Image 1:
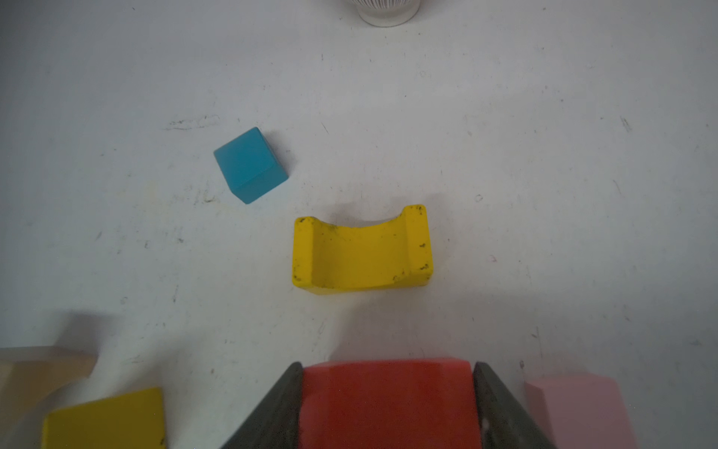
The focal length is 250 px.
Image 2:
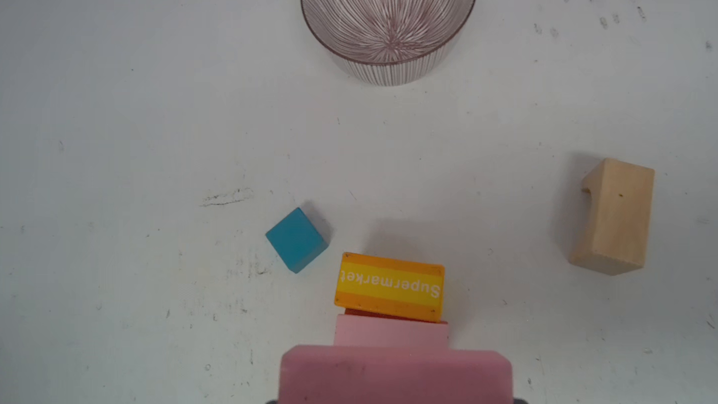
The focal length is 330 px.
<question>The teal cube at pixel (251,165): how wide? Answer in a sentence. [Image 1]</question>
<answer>The estimated width of the teal cube at pixel (251,165) is 0.029 m.</answer>
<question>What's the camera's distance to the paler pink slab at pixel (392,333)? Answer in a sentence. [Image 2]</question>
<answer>The distance between the lens and the paler pink slab at pixel (392,333) is 0.167 m.</answer>
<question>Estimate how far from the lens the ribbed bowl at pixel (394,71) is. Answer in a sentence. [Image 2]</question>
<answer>The camera sees the ribbed bowl at pixel (394,71) at a depth of 0.209 m.</answer>
